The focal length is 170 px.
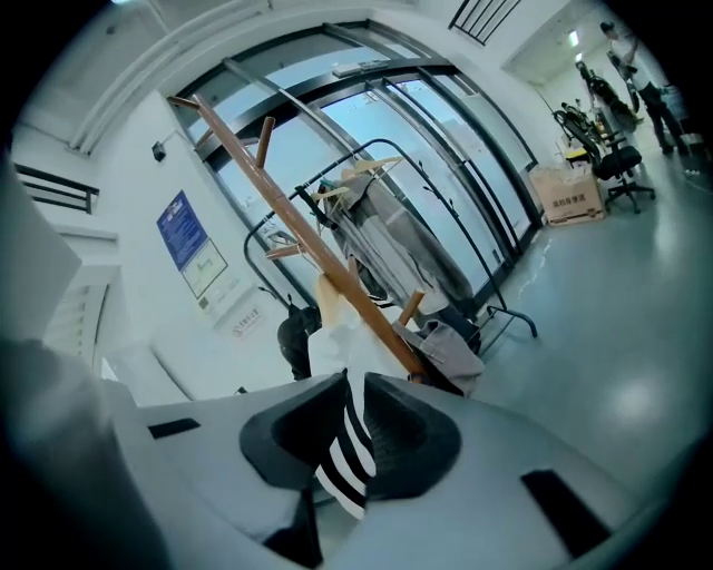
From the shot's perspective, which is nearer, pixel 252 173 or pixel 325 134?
pixel 252 173

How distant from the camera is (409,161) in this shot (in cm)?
79.7

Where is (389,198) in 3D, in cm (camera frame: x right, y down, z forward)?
(12.5, -35.0, 61.4)

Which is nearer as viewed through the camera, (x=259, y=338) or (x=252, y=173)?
(x=252, y=173)

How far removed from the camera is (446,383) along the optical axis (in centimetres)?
25.3

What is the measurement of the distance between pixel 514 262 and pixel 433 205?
1.099 meters

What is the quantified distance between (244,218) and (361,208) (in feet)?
2.840

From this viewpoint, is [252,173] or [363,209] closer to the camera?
[252,173]

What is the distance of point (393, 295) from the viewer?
0.962 m

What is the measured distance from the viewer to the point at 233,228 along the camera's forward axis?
760mm

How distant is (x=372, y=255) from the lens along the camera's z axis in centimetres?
87.2

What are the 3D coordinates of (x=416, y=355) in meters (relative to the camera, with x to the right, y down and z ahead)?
(0.110, 0.129, 0.294)

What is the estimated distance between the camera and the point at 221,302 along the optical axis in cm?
77.1

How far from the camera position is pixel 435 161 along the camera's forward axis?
1.232 metres

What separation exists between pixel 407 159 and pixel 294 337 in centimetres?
111.2

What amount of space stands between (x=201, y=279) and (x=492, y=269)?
2312 millimetres

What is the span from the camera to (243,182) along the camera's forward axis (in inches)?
42.21

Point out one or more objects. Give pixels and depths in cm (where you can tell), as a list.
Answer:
- pole (339, 274): 26.6 cm
- striped cloth (343, 468)
